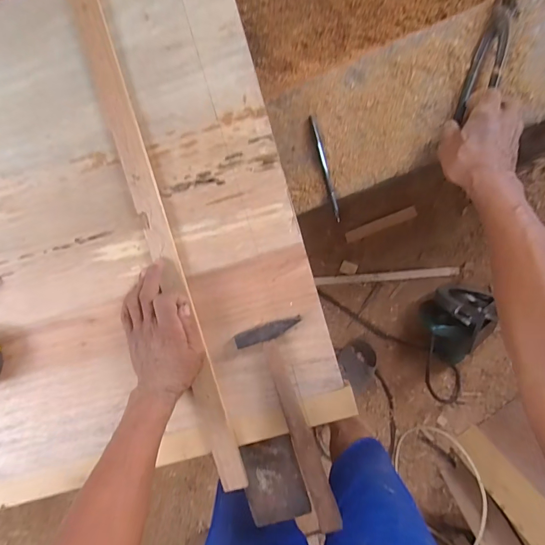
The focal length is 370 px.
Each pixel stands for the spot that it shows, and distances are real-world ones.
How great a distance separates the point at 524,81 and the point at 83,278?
2.124 ft

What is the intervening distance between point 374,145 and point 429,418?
0.950 m

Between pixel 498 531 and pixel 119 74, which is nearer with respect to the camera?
pixel 119 74

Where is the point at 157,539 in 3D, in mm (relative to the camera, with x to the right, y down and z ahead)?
(-372, 869, 1202)

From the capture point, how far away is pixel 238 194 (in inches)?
18.98

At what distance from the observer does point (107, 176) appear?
0.492 meters

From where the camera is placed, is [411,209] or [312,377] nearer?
[312,377]

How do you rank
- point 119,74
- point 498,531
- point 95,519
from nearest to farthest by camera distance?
point 95,519, point 119,74, point 498,531

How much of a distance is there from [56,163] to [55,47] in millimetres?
149

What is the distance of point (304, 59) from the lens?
92.6 centimetres

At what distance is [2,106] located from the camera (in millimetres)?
497

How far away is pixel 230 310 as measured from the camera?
19.35 inches

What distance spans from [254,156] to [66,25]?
0.299m

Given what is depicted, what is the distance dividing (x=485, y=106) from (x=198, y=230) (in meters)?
0.372

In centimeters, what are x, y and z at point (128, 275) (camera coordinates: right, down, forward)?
(-19.3, 0.4, 49.4)

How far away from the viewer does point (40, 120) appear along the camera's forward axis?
49.3 centimetres

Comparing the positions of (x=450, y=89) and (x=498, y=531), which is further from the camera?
(x=498, y=531)

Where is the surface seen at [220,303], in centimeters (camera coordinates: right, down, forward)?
(-6.9, 4.2, 49.2)

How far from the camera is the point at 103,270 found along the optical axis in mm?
495

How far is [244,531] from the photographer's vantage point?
0.580 metres

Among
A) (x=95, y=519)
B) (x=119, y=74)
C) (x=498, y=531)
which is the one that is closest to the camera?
(x=95, y=519)

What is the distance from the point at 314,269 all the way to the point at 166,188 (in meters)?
0.696

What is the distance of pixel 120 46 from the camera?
1.570ft
